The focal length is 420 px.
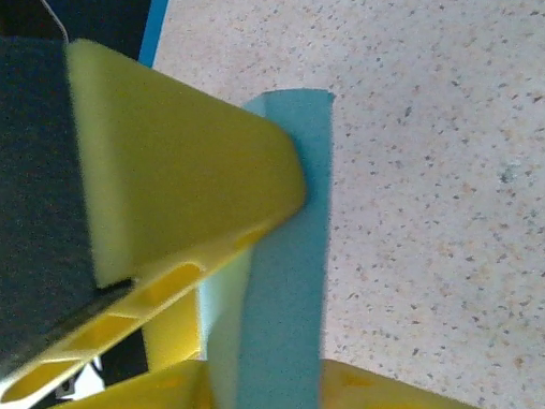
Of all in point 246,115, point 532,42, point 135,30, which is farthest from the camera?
point 135,30

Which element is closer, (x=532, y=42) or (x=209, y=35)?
(x=532, y=42)

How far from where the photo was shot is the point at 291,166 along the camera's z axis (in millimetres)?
75

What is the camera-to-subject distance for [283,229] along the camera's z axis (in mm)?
75

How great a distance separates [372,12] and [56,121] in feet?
0.815

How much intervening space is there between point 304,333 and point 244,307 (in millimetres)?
12

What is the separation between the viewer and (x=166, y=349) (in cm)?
13.3

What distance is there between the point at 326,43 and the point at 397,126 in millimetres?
89

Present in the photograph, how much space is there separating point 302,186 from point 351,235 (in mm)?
180

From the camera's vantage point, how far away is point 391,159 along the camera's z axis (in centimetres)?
23.5

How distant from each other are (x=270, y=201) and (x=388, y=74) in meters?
0.202

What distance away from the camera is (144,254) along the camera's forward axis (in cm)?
4.5

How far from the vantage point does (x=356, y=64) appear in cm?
26.4

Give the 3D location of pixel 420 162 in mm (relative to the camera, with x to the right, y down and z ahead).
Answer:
(76, -21, 221)

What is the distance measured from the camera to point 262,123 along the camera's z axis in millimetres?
73

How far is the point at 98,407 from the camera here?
0.066 metres

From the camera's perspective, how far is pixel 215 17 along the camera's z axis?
0.415m

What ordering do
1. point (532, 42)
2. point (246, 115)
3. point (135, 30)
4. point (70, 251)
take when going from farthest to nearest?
point (135, 30) > point (532, 42) > point (246, 115) > point (70, 251)

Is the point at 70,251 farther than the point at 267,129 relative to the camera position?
No

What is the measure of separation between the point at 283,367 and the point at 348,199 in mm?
190

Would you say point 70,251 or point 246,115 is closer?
point 70,251

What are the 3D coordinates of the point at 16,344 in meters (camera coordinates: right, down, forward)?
(-0.027, 0.015, 0.042)

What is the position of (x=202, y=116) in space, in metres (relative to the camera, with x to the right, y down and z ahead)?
(-0.010, -0.013, 0.061)
